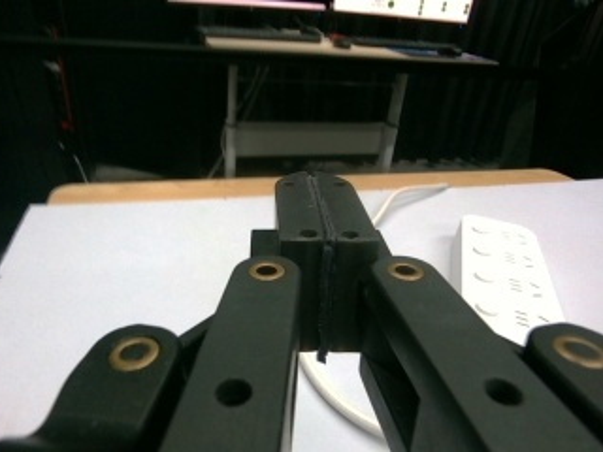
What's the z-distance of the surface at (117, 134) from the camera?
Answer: Somewhere near 6.3 ft.
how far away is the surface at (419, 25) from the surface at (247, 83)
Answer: Approximately 2.8 ft.
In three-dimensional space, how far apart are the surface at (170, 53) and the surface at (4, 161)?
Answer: Somewhere around 2.3 ft.
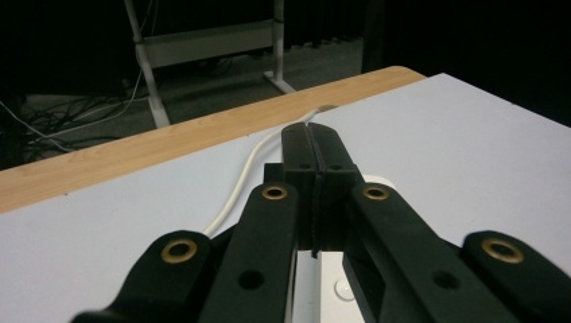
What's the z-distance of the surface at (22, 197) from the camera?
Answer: Somewhere near 1.0 ft.
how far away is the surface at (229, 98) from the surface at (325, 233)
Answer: Approximately 6.2 ft.
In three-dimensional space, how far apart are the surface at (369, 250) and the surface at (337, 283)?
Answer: Somewhere around 0.5 ft.
